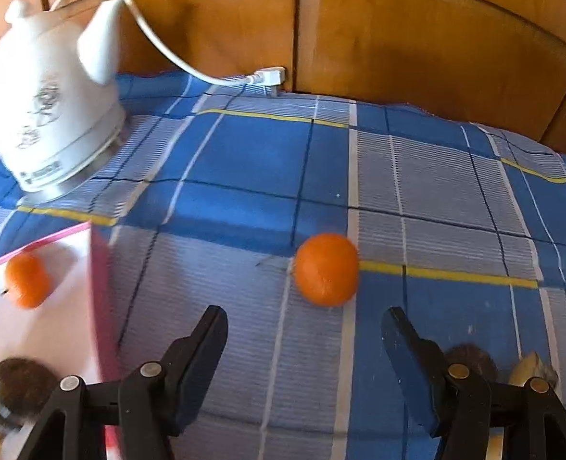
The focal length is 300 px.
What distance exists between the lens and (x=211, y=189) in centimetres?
22.0

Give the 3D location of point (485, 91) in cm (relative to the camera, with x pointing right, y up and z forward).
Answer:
(25.4, 17.9, 28.0)

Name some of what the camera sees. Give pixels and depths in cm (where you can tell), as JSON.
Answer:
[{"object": "kettle", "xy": [41, 109]}, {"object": "tray", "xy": [94, 281], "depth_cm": 14.7}]

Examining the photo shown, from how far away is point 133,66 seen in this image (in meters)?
0.326

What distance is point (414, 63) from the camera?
0.282 m

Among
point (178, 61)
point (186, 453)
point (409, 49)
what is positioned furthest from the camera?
point (409, 49)

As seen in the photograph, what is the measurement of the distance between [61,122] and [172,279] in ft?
0.560

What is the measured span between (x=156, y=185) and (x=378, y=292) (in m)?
0.187

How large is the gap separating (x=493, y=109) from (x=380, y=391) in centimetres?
37.4

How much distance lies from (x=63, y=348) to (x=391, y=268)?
0.226m

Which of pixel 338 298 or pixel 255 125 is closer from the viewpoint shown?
pixel 338 298

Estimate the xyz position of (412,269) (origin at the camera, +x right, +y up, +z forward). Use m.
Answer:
(0.088, -0.027, 0.186)

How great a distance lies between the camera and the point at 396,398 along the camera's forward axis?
0.137m

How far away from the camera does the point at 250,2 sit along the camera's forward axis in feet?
0.834

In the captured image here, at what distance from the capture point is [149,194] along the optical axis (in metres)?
0.218

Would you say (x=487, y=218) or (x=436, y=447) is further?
(x=487, y=218)

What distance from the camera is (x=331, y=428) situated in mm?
128

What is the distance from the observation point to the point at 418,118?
11.37 inches
